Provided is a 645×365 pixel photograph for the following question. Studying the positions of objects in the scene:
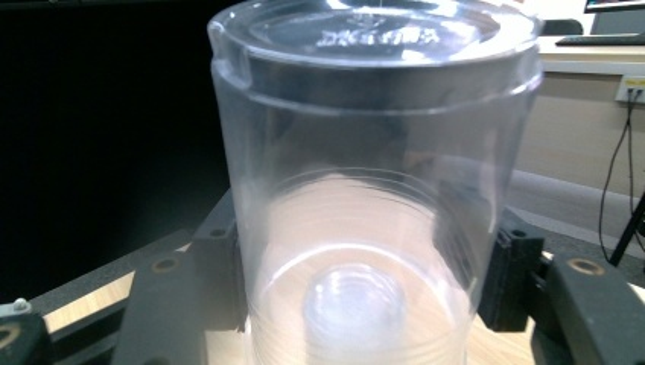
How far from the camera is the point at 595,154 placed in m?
1.27

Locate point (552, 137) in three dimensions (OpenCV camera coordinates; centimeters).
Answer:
(95.7, -18.4, 136.0)

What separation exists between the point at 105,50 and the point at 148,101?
0.18 m

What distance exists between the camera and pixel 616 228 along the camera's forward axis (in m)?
1.27

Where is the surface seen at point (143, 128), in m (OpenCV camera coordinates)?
(-0.542, -0.163, 1.002)

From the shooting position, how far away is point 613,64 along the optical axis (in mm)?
1127

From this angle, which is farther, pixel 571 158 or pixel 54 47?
pixel 571 158

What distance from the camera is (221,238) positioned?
0.07 metres

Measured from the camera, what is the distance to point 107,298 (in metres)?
0.43

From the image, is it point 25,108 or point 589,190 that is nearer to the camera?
point 25,108

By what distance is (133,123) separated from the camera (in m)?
0.99

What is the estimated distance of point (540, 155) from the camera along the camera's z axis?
1421mm

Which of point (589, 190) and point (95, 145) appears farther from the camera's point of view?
point (589, 190)

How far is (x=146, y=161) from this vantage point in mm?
1002

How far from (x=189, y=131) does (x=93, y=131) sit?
0.852 ft

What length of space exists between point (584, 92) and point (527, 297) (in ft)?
5.00

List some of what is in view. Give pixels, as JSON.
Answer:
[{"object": "clear cup", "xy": [373, 175]}]

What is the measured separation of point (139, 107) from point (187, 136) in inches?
6.29
